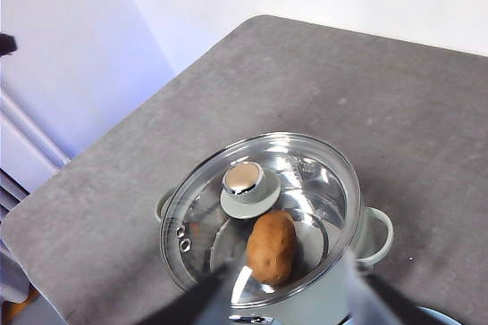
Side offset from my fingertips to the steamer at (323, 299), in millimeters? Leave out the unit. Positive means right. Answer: 33
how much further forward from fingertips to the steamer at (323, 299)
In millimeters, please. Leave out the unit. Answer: 237
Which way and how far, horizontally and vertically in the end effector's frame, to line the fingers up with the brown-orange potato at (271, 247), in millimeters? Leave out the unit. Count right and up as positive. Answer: [-25, -156]
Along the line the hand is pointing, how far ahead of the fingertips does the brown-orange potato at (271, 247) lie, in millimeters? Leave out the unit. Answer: 294
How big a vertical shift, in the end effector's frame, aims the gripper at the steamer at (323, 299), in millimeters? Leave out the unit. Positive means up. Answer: -186
